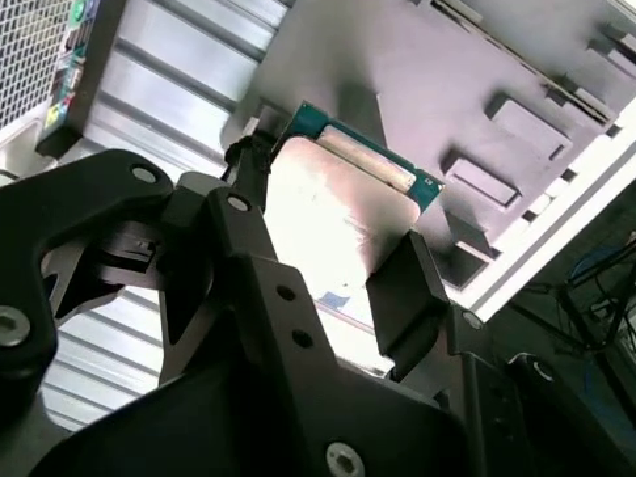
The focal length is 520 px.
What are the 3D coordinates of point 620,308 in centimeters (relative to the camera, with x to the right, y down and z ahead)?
(64.8, 15.1, 113.7)

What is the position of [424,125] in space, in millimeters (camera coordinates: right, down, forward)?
(71, -76, 355)

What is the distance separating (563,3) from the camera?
31.4 centimetres

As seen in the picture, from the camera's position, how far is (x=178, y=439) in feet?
0.21

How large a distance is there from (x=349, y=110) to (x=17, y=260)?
292mm

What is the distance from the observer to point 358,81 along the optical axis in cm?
34.1

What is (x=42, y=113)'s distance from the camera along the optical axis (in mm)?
298

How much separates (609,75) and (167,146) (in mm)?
297

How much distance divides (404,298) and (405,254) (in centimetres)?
1.4

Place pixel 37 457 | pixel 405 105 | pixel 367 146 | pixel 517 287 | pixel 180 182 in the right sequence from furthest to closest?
1. pixel 517 287
2. pixel 405 105
3. pixel 367 146
4. pixel 180 182
5. pixel 37 457

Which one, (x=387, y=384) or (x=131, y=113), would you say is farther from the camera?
(x=131, y=113)

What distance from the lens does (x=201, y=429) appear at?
67 mm

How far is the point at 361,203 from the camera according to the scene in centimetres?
14.7

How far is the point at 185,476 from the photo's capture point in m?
0.06

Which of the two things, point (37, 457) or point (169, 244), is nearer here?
point (37, 457)

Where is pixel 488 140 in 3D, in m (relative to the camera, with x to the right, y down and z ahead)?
(0.116, -0.066, 0.360)

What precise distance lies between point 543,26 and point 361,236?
24.5cm

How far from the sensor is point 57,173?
0.302 feet

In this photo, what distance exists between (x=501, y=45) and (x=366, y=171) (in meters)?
0.22

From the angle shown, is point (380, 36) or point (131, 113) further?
point (131, 113)

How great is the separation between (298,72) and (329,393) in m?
0.30

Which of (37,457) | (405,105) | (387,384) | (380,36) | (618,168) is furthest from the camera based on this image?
(618,168)

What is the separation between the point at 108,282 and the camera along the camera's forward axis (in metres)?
0.10
